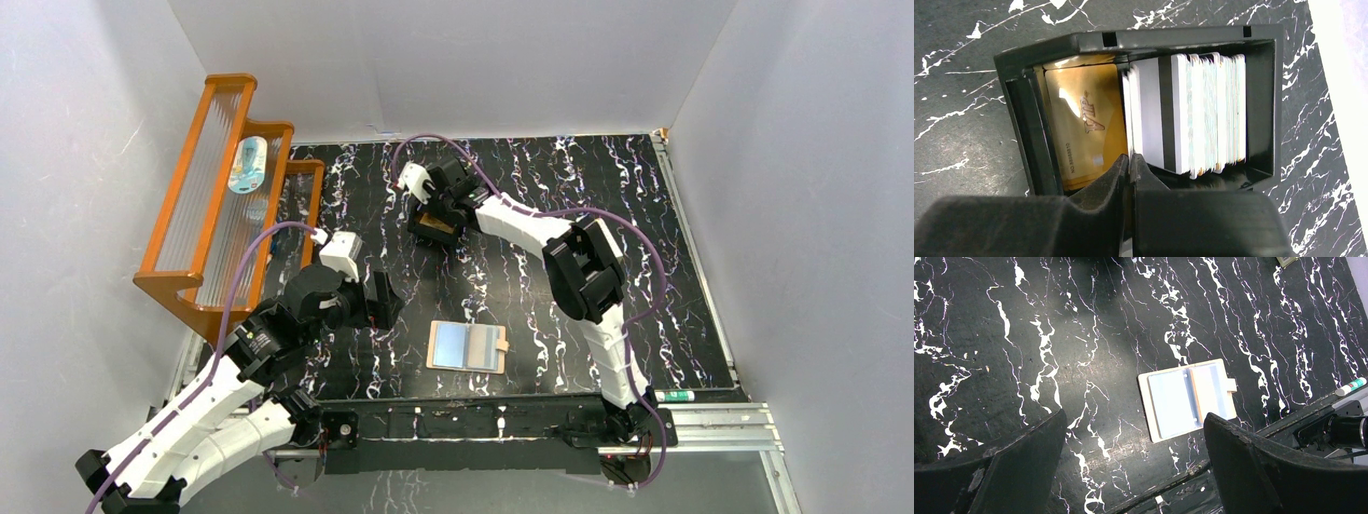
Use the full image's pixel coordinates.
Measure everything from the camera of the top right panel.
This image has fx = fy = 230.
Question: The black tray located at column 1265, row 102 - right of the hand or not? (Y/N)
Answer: Y.

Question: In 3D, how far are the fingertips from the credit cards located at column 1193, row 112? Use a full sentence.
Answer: The credit cards located at column 1193, row 112 is located 5.4 cm from the end effector's fingertips.

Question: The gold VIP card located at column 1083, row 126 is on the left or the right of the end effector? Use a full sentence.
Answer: Relative to the end effector, the gold VIP card located at column 1083, row 126 falls on the left.

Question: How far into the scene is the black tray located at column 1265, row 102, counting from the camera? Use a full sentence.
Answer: The z-distance from the camera to the black tray located at column 1265, row 102 is 17.4 cm.

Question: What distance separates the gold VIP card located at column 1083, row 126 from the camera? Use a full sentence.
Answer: The gold VIP card located at column 1083, row 126 has a depth from the camera of 17.7 cm.

